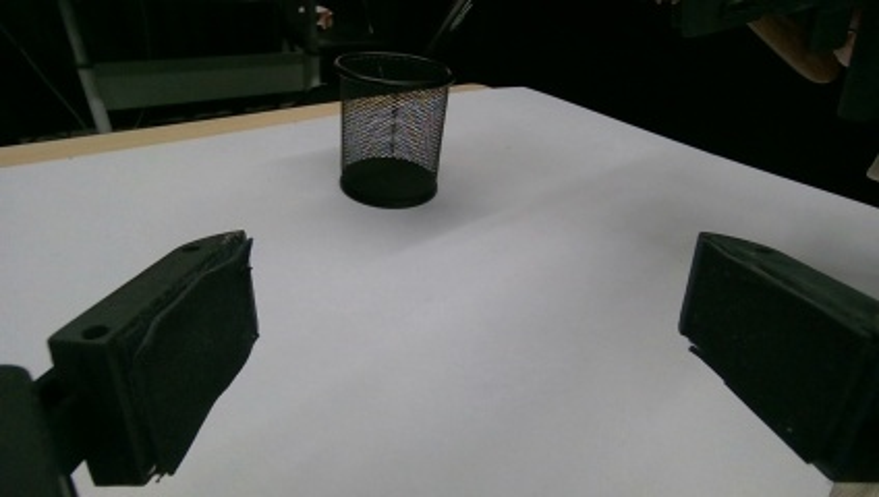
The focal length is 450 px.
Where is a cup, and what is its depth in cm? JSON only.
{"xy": [394, 85], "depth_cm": 30.0}
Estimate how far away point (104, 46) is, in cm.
153.3
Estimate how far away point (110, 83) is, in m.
1.414
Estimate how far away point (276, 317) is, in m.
0.247
